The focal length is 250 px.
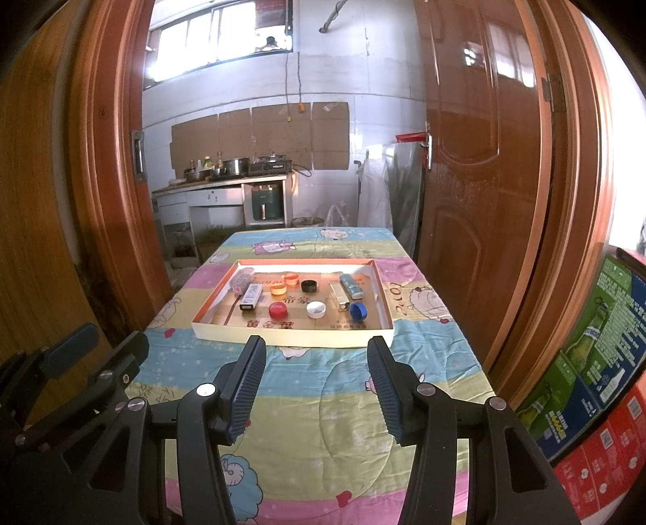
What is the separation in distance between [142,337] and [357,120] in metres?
2.375

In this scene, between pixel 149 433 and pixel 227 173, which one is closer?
pixel 149 433

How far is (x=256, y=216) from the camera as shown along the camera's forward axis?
77.03 inches

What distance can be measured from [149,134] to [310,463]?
3063 mm

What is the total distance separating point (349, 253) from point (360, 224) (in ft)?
3.760

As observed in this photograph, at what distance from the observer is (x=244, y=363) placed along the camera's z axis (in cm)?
8.9

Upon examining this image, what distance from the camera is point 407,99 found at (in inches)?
71.14

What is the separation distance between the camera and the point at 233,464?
0.611 feet

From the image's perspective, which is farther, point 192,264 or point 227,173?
point 192,264

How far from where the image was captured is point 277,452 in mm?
203

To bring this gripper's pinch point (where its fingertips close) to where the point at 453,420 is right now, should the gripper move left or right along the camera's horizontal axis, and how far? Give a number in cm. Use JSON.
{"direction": "right", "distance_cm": 4.0}

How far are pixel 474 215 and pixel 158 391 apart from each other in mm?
916

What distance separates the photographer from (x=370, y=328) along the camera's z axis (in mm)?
372

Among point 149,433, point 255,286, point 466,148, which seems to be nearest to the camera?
point 149,433

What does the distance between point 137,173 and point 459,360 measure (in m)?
0.608

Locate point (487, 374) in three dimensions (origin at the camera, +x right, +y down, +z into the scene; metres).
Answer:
(0.536, 0.314, 0.616)

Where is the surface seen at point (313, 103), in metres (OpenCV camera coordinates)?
(-0.044, -1.566, 1.870)

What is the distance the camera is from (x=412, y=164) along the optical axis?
1509 mm

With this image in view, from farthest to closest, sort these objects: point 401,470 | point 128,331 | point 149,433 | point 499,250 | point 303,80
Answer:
point 303,80 > point 499,250 > point 128,331 > point 401,470 > point 149,433

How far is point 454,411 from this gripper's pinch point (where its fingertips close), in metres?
0.079

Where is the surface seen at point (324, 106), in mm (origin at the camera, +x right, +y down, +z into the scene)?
(51, -1544, 1881)

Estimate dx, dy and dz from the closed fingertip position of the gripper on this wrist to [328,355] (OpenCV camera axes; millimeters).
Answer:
(13, 70, 196)

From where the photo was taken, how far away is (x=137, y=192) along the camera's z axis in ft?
1.117

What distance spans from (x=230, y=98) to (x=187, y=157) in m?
0.728

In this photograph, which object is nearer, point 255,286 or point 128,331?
point 128,331

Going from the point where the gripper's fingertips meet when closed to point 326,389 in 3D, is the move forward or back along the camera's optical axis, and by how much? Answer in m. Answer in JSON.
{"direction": "forward", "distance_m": 0.147}

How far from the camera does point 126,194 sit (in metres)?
0.313
